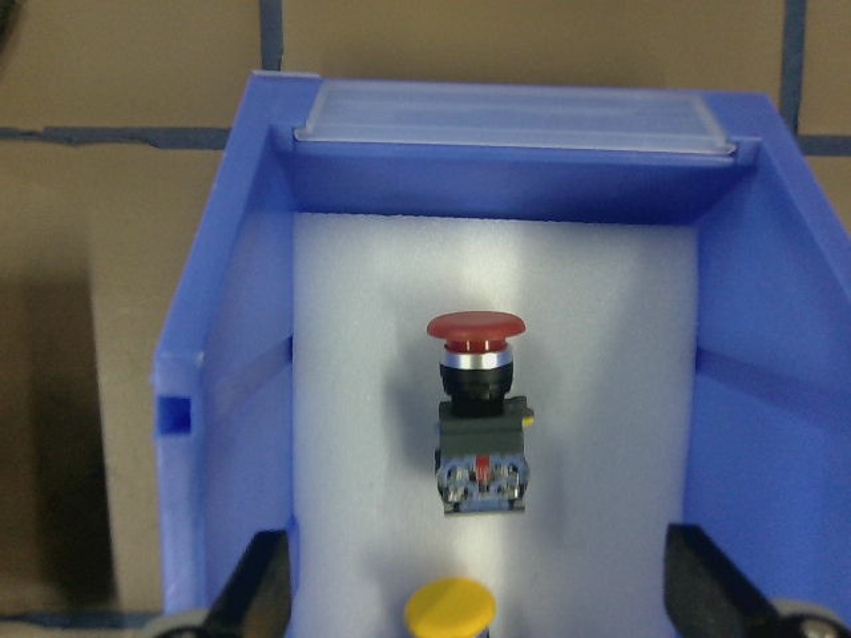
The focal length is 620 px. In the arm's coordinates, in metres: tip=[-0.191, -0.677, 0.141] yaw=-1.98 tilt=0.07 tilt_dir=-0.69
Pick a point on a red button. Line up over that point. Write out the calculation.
Red button: pixel (474, 331)
Spot straight below the gripper: (455, 458)
Error right in the image ≈ 0.008 m
Error up in the image ≈ 0.049 m
Image right, in the arm's axes = (cos(yaw), sin(yaw)) = (cos(-1.98), sin(-1.98)) = (-0.398, -0.917)
Image up, in the arm's axes = (-sin(yaw), cos(yaw)) = (0.917, -0.398)
Move = error right · image right + error up · image up = 0.008 · (-0.398, -0.917) + 0.049 · (0.917, -0.398) = (0.042, -0.027) m
Goal = tip + move = (-0.191, -0.677) + (0.042, -0.027) = (-0.149, -0.704) m
Distance to move = √(0.042² + (-0.027)²) = 0.050 m
Lined up to begin with (within 0.02 m)? 0.050 ≥ 0.02, so no
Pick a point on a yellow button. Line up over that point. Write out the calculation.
Yellow button: pixel (454, 608)
Spot straight below the gripper: (455, 458)
Error right in the image ≈ -0.001 m
Error up in the image ≈ -0.067 m
Image right, in the arm's axes = (cos(yaw), sin(yaw)) = (cos(-1.98), sin(-1.98)) = (-0.398, -0.917)
Image up, in the arm's axes = (-sin(yaw), cos(yaw)) = (0.917, -0.398)
Move = error right · image right + error up · image up = -0.001 · (-0.398, -0.917) + (-0.067) · (0.917, -0.398) = (-0.061, 0.028) m
Goal = tip + move = (-0.191, -0.677) + (-0.061, 0.028) = (-0.252, -0.649) m
Distance to move = √((-0.061)² + 0.028²) = 0.067 m
Lined up to begin with (within 0.02 m)? 0.067 ≥ 0.02, so no
